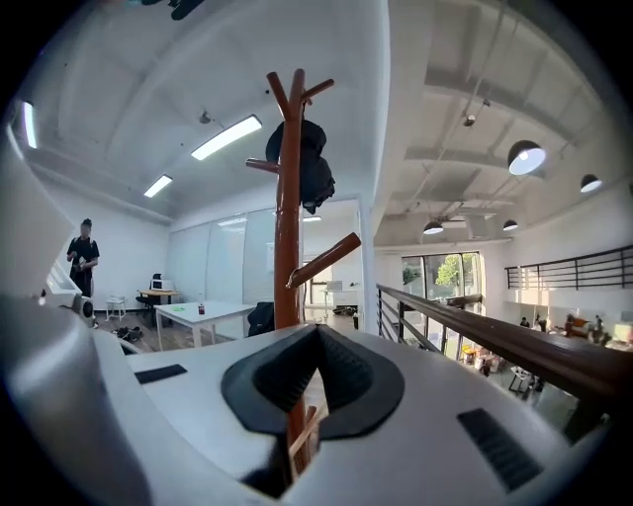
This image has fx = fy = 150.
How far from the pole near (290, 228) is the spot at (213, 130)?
2.9 m
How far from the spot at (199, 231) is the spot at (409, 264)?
6.3 m
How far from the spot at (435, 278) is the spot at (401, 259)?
1.5 m
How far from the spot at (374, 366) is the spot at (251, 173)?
3.5 m
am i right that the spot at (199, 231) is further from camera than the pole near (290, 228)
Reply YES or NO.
YES
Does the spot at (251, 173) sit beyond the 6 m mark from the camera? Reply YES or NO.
NO
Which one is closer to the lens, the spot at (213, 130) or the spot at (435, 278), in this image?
The spot at (213, 130) is nearer.
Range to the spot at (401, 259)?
Approximately 4.6 m.
